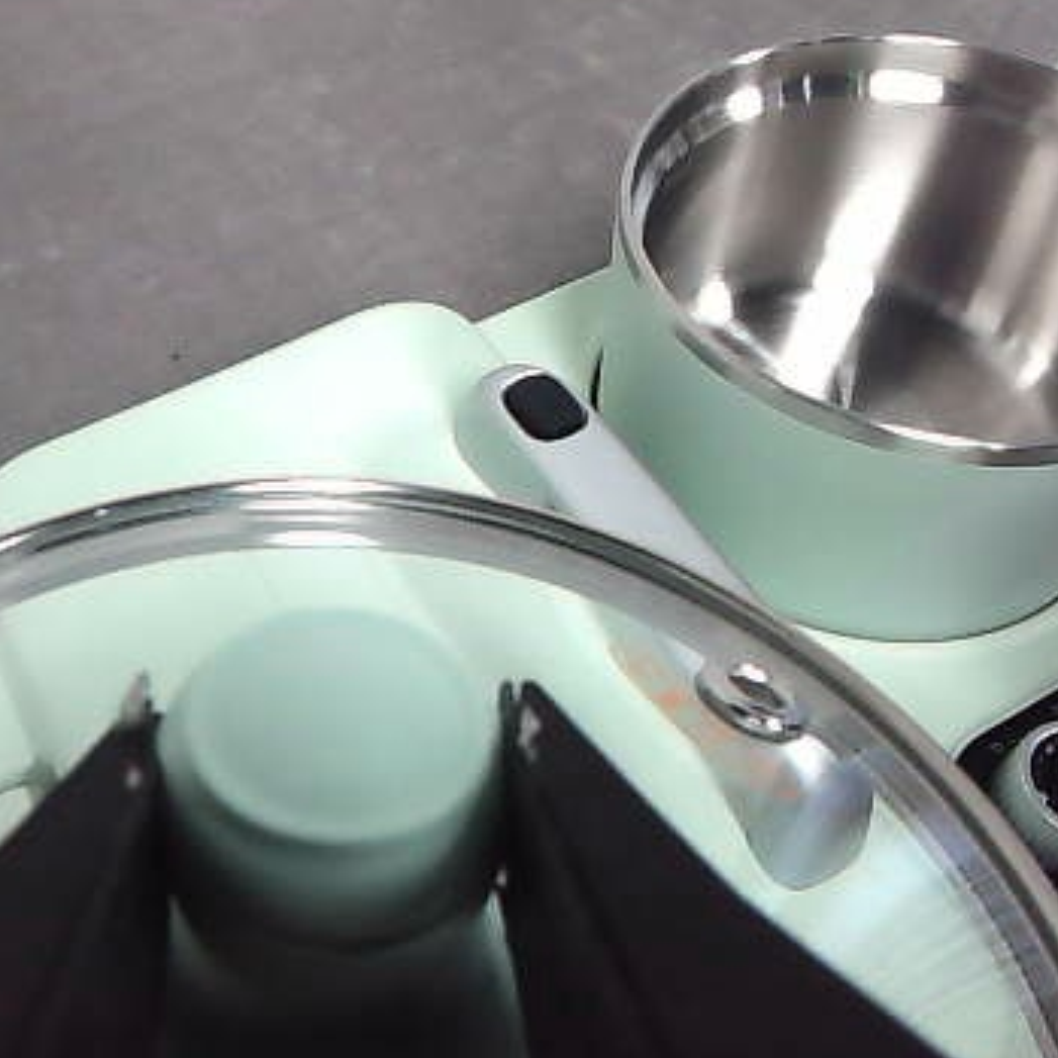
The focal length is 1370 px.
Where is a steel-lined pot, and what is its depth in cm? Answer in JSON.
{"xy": [929, 310], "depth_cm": 44.2}
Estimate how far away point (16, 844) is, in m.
0.094
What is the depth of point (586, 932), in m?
0.082
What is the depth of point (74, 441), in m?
0.395
